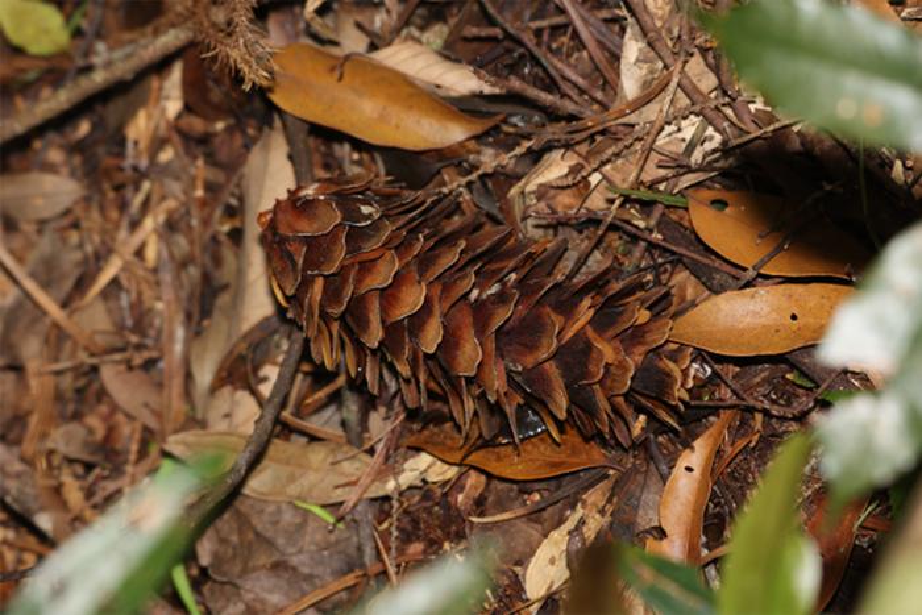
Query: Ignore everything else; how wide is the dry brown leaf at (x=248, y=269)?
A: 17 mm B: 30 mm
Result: A: 17 mm
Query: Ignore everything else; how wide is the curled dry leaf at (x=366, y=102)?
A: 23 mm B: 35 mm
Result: A: 23 mm
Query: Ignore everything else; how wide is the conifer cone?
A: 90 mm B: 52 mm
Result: B: 52 mm
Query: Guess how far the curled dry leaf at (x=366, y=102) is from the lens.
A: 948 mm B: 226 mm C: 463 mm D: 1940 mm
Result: C: 463 mm
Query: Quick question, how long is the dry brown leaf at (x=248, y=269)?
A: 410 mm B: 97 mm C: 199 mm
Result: B: 97 mm
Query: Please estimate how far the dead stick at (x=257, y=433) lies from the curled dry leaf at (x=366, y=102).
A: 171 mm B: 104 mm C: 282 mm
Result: B: 104 mm
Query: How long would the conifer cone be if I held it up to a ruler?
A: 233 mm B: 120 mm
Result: B: 120 mm
